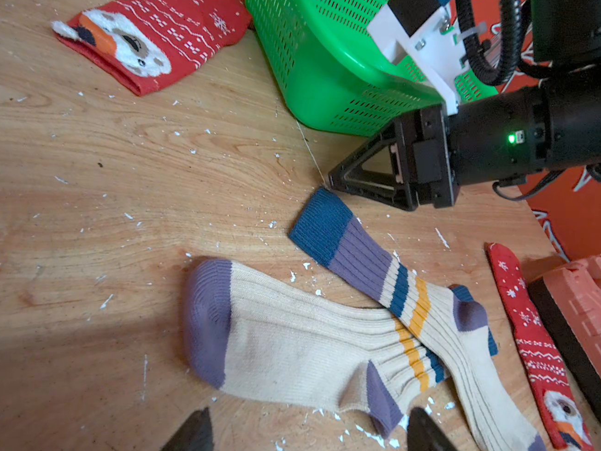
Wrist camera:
Input: In the camera image, which way does the gripper travel when it goes straight from the red snowflake sock at pixel (544, 365) over to the cream sock at pixel (279, 346): left or right?
A. right
B. left
Output: B. left
Input: Would nudging the red snowflake sock at pixel (544, 365) rightward in the camera's view give it more room from the cream sock at pixel (279, 346)?
A. yes
B. no
Output: A. yes
Input: Would the camera flash's light be weaker by the time it reached the red snowflake sock at pixel (544, 365) than at the cream sock at pixel (279, 346)?
A. no
B. yes
Output: B. yes
